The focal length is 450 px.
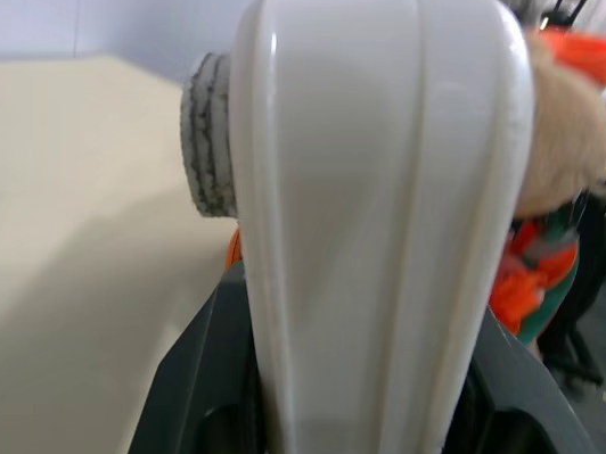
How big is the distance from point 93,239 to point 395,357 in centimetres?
31.9

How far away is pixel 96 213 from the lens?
1.169 ft

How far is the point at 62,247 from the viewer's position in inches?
12.27

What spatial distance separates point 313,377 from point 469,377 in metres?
0.021

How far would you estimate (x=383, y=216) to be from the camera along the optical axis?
5.7cm

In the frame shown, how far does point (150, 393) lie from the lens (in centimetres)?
5.7

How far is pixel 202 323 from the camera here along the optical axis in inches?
2.63

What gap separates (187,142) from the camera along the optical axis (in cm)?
6.4

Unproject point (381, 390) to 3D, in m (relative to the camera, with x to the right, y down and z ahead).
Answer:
(0.010, 0.021, 0.058)

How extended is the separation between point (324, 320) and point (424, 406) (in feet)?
0.059

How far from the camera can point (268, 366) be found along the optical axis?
0.193 feet

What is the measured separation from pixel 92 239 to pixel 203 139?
302 mm

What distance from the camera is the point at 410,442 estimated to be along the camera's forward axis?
0.060 m

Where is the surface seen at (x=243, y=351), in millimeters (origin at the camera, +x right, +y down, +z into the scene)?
(-8, 17, 62)

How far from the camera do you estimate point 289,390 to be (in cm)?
5.9

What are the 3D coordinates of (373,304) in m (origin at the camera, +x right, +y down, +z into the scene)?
(0.009, 0.010, 0.056)
